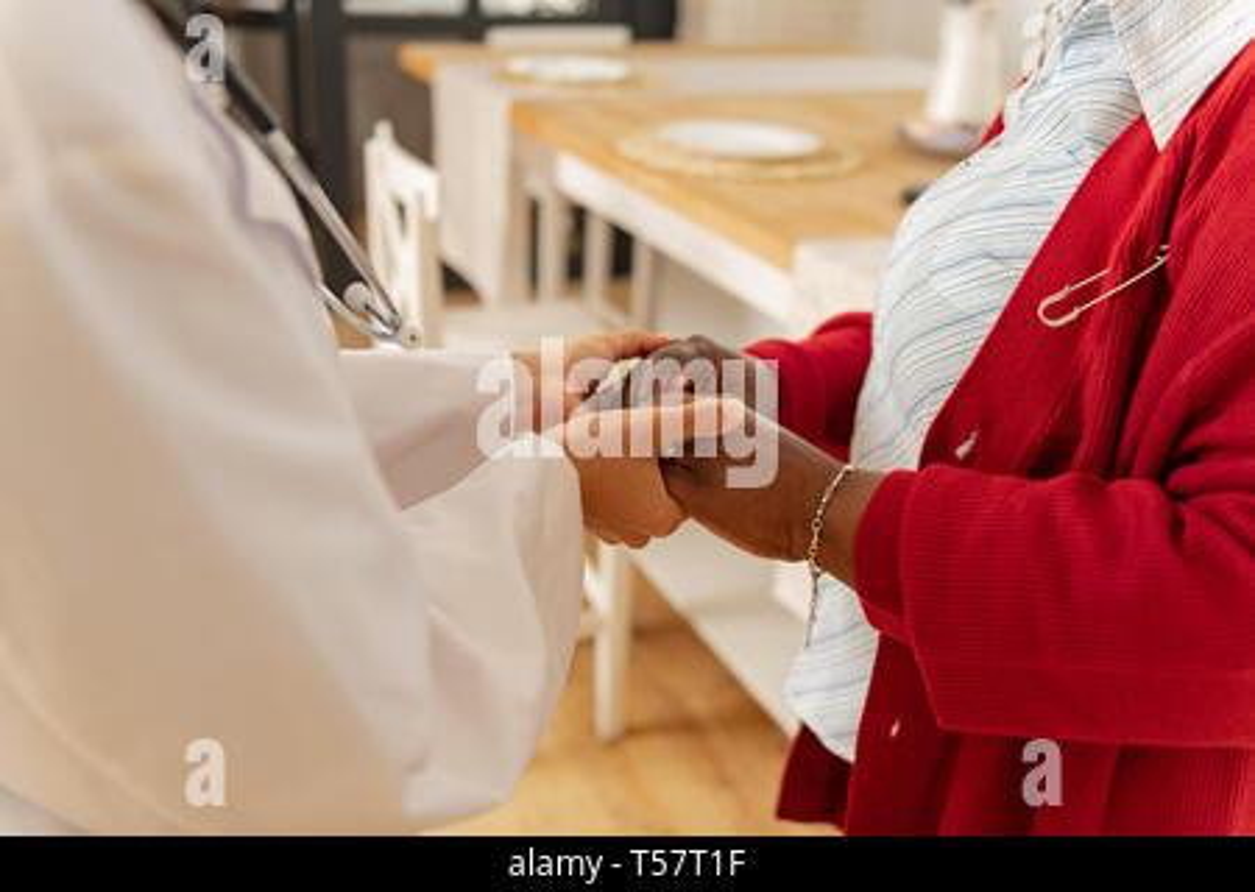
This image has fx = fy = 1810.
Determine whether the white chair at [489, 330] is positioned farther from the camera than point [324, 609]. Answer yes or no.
Yes.
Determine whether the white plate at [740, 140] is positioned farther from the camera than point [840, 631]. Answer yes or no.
Yes.
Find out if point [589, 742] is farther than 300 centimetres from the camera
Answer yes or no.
No.
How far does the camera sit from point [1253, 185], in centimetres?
142.4
